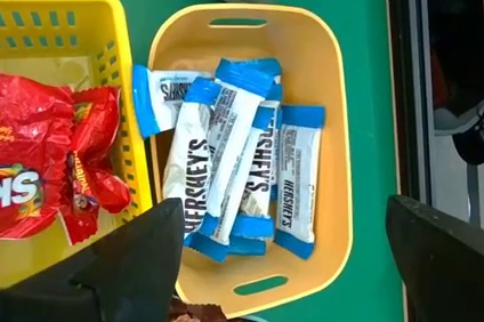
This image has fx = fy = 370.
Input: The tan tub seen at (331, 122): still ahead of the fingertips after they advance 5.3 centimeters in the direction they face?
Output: Yes.
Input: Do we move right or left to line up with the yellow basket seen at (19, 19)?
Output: Left.
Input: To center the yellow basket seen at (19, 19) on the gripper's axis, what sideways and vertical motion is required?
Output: Left 10.8 centimeters / up 5.5 centimeters.
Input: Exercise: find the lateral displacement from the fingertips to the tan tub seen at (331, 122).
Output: Right 3.8 centimeters.
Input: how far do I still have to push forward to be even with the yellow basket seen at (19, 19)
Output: 7.3 centimeters.
